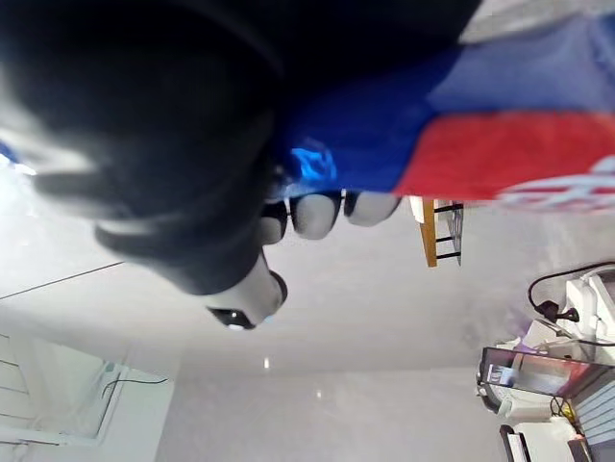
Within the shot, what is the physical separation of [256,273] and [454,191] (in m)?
0.064

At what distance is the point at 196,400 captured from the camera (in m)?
1.738

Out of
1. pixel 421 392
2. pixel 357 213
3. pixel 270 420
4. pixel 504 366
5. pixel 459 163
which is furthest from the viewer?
pixel 270 420

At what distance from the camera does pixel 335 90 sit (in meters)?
0.066

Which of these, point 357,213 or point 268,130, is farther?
point 357,213

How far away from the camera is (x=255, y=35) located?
4.5 cm

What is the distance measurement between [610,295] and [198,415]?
187.4 centimetres

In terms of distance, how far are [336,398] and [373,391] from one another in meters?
0.184

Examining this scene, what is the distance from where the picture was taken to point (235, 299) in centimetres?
9.9

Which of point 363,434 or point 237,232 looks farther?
point 363,434

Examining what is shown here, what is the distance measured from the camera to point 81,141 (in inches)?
1.74

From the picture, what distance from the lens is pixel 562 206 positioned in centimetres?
7.6

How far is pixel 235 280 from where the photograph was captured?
0.092 m

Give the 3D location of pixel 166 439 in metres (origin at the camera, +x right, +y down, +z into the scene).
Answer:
(-0.772, 1.155, 1.687)

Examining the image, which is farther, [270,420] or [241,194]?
[270,420]

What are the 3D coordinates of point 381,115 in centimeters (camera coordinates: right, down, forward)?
(1.8, -2.8, 6.4)

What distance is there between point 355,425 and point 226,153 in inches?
61.21

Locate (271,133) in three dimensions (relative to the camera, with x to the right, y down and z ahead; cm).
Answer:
(-0.7, -2.5, 6.8)

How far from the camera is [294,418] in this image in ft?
4.768

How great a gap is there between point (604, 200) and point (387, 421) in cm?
148.4

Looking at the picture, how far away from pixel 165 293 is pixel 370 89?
102.0 centimetres

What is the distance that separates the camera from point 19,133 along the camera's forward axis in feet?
0.148

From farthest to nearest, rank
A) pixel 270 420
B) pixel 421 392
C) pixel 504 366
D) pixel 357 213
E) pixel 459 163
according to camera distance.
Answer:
pixel 270 420, pixel 421 392, pixel 504 366, pixel 357 213, pixel 459 163
